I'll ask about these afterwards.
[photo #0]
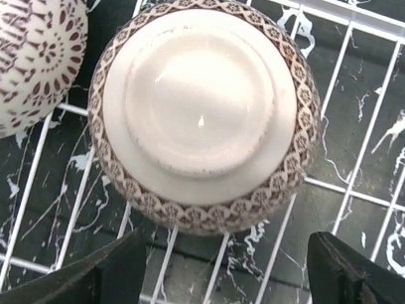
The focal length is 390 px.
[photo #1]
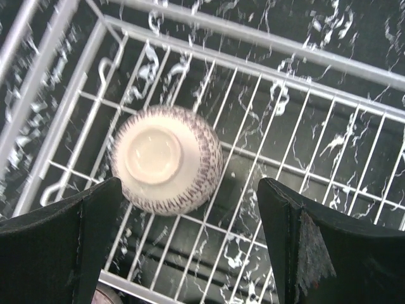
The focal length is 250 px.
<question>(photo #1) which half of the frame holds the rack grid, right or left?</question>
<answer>Left.</answer>
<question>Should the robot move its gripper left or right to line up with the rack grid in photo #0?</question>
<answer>Right.</answer>
